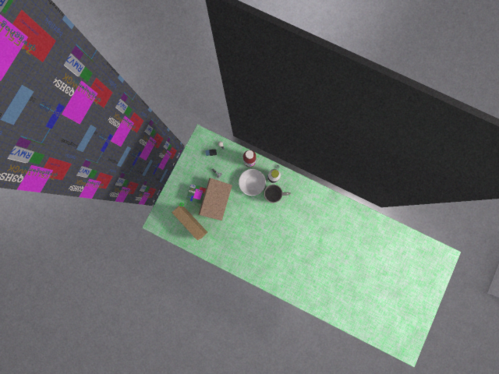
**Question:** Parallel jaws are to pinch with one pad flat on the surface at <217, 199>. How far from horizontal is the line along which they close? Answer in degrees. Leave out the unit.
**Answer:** 60

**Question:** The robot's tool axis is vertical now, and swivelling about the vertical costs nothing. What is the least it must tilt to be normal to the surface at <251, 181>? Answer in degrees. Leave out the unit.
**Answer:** 1

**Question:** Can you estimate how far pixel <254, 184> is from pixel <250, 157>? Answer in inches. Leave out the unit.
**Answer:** 6.2

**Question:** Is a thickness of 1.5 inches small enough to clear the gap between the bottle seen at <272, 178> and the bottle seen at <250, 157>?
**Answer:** Yep.

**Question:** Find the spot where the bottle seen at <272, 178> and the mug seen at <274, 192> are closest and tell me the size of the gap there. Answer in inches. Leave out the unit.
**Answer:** 0.5

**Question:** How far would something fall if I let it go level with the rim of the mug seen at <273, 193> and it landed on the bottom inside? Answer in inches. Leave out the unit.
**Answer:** 2.7

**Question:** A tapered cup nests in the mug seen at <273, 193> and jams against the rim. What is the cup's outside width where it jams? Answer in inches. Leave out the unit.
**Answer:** 2.7

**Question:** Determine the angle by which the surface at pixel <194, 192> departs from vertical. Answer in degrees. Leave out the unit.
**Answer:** 90

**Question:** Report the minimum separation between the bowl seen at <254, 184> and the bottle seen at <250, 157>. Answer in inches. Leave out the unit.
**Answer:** 0.6

